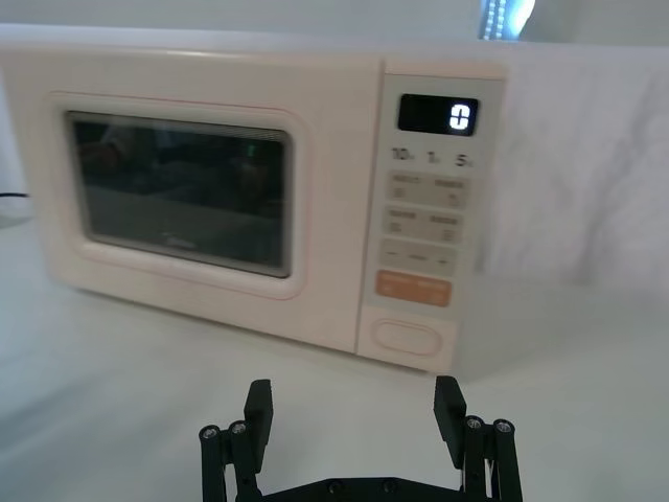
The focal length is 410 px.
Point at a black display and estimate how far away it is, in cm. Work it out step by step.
Location: (423, 114)
Endpoints: (399, 112), (476, 118)
Size in pixels = sqrt((476 - 399)**2 + (118 - 112)**2) = 77 px
Actual size ~ 5.1 cm
Depth = focal length * actual size / size in pixels = 410 * 5.1 / 77 = 27.2 cm
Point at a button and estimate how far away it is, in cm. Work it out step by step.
Location: (395, 284)
Endpoints: (376, 281), (450, 295)
Size in pixels = sqrt((450 - 376)**2 + (295 - 281)**2) = 75 px
Actual size ~ 5.8 cm
Depth = focal length * actual size / size in pixels = 410 * 5.8 / 75 = 31.7 cm
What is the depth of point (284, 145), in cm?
31.9
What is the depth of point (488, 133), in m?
0.270
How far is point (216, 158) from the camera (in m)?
0.342
